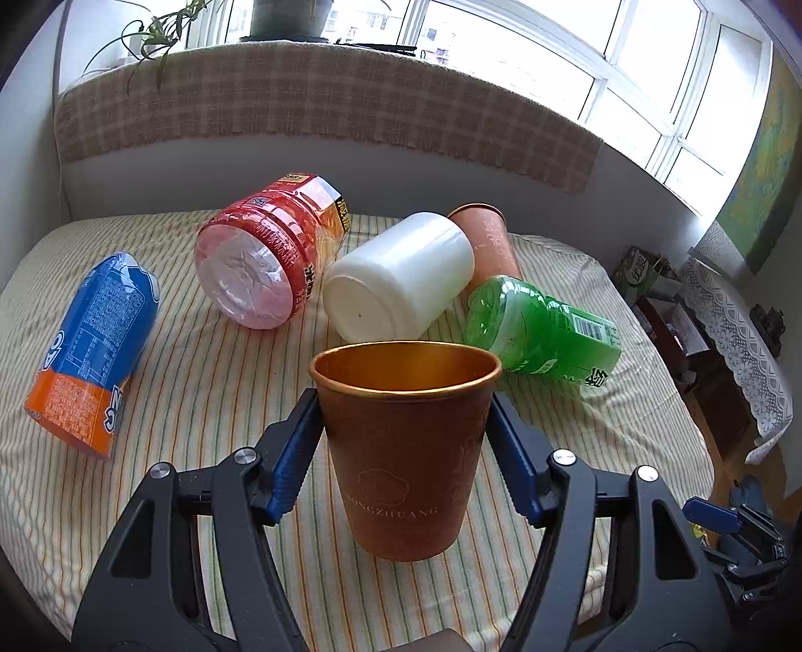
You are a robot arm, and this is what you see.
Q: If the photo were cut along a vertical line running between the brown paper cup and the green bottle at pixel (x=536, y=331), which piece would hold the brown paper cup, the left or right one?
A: Left.
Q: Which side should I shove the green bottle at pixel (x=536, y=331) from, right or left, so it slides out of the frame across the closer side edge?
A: Left.
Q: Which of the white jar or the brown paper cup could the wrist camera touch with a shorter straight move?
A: The brown paper cup.
